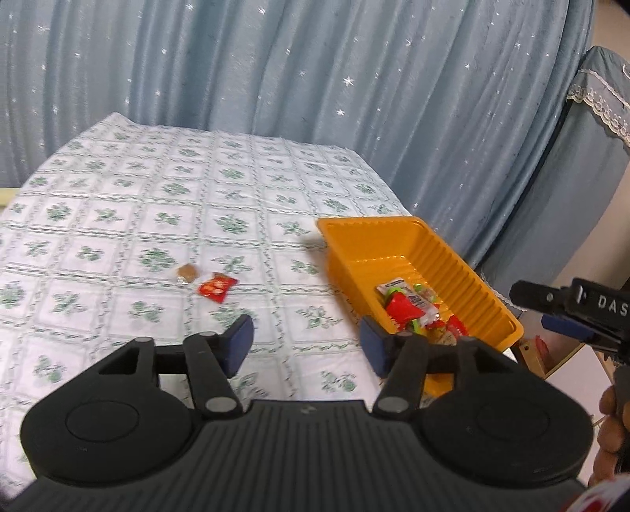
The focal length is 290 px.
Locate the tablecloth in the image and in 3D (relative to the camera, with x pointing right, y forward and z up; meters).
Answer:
(118,221), at (-0.287, 0.381, 0.043)

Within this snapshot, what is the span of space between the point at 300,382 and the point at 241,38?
78.3 centimetres

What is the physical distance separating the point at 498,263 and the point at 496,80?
33.20 inches

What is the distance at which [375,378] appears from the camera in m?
0.298

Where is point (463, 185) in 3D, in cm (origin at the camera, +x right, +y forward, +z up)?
(72.5, 120.8, 29.6)

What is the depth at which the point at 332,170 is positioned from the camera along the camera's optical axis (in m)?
0.719

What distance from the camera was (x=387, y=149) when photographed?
1.022 meters

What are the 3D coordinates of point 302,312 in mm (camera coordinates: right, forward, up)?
(-6, 352, -76)

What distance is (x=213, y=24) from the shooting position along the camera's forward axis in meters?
0.634

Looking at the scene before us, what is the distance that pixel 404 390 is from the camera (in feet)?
0.215

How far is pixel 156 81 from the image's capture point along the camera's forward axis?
0.664 m

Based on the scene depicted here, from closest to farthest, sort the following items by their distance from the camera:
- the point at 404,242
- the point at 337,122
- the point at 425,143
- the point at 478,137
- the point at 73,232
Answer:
the point at 73,232
the point at 404,242
the point at 337,122
the point at 425,143
the point at 478,137

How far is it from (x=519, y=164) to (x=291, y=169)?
3.683 ft

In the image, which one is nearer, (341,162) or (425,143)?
(341,162)

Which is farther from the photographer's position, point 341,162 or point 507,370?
point 341,162

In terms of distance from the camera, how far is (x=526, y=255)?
1.054 meters

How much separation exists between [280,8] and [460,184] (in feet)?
3.457

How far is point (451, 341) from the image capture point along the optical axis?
308mm
